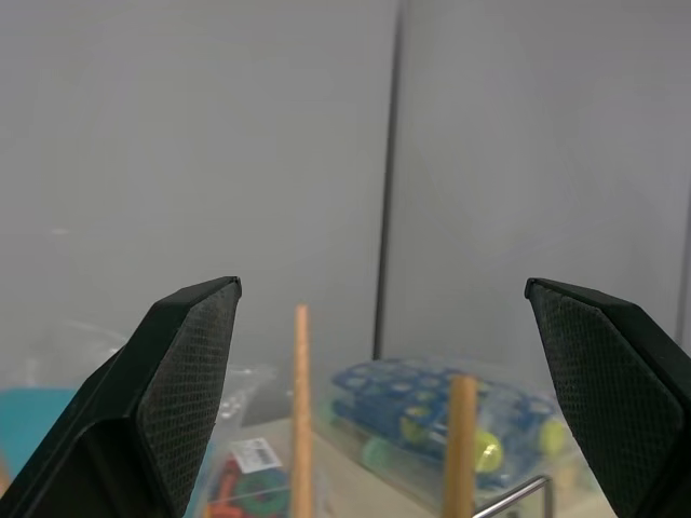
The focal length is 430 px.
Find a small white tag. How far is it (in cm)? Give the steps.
Pixel: (254, 454)
Endpoints: (234, 458), (274, 451)
Size in the image = √((274 - 234)² + (458 - 451)²) = 41 px
Actual size ≈ 3.9 cm
Depth = focal length × actual size / size in the image = 430 × 3.9 / 41 = 40.9 cm
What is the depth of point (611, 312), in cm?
7.5
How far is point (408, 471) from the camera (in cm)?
41.7
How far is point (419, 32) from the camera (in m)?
0.807
